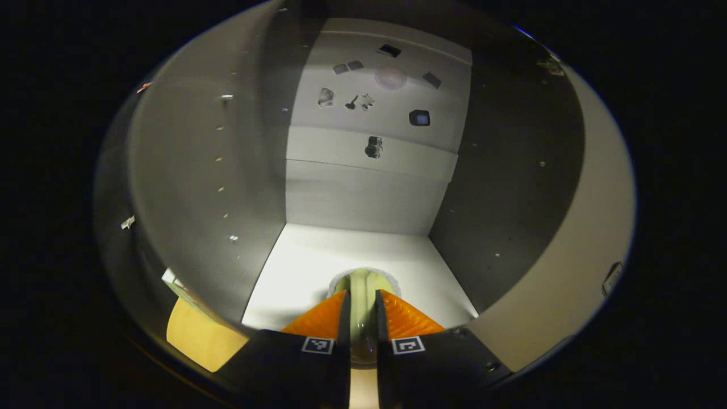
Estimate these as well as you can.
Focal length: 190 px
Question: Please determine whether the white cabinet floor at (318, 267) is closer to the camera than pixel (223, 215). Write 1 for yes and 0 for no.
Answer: 0

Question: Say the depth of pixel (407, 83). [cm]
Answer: Around 28.3 cm.

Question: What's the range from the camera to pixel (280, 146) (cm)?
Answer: 28.3 cm from the camera.

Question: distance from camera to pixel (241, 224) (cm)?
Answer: I'd say 18.6 cm.

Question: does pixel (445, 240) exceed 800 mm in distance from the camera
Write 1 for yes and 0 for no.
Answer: 0

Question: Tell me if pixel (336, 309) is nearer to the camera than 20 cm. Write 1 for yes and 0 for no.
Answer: 1

